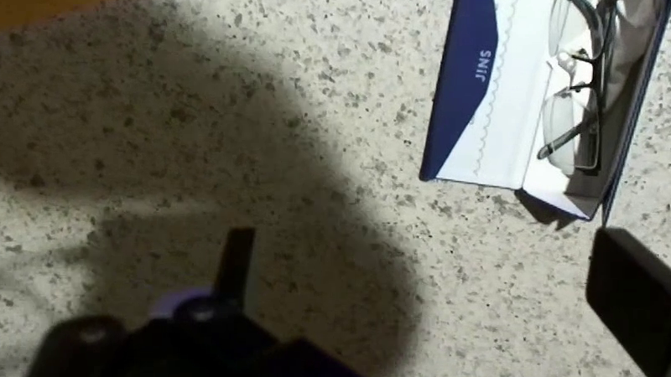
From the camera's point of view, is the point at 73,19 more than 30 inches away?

No.

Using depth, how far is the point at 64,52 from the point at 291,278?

~9.2 inches.

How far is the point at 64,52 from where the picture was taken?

~16.8 inches.

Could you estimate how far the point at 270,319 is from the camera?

~19.0 inches.

